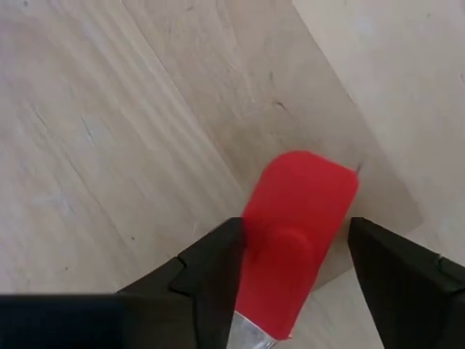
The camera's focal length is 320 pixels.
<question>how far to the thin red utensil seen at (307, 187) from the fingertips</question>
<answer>1.0 in.</answer>
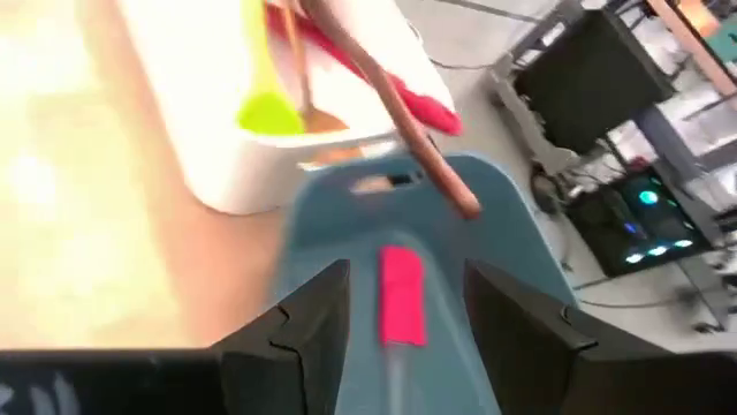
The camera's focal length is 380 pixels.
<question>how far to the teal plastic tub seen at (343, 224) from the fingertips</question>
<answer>4.1 in.</answer>
